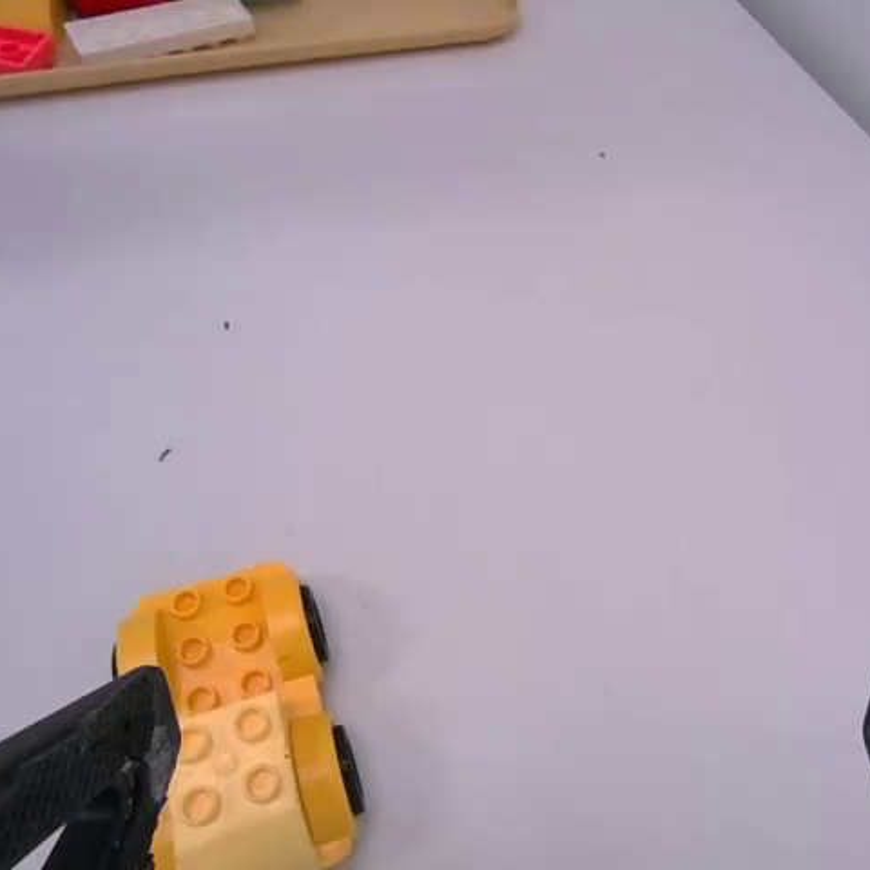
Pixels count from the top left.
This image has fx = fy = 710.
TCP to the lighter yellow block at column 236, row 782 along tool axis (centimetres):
6
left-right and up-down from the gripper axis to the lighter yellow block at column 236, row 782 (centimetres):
left: 8, down: 9
